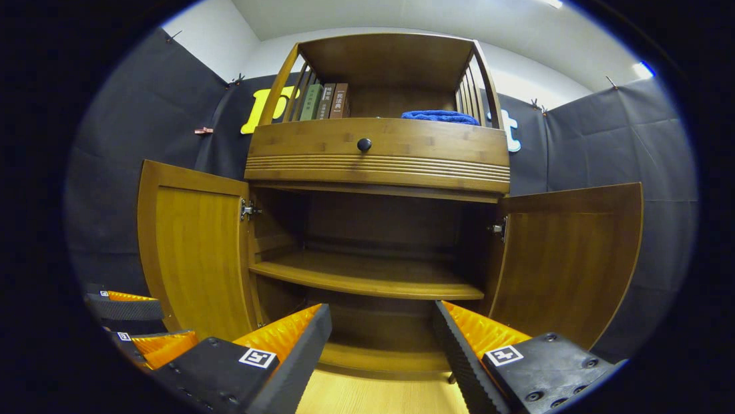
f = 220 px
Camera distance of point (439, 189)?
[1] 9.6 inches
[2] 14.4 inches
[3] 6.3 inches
[2]
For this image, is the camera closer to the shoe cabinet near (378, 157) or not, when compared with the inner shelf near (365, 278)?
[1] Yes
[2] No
[1]
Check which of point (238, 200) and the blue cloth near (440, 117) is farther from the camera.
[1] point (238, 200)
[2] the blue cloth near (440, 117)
[2]
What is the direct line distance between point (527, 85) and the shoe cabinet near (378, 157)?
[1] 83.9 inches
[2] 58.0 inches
[2]
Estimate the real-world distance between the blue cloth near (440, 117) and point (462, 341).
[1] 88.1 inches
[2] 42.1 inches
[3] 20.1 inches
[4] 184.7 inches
[3]
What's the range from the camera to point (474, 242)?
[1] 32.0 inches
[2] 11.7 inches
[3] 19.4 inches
[3]
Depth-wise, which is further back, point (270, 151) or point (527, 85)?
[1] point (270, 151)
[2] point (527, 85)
[2]
